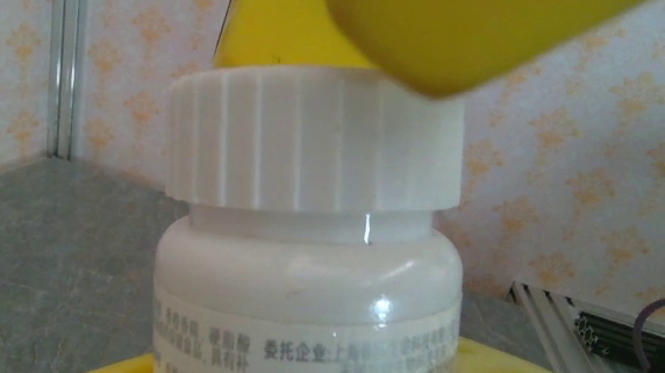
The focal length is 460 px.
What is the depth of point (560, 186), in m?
0.595
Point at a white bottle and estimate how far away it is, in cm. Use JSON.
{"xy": [307, 306], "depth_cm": 4.9}
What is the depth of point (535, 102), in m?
0.575
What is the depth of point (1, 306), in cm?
38.1
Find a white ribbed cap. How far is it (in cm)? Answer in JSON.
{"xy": [278, 138], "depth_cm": 4.9}
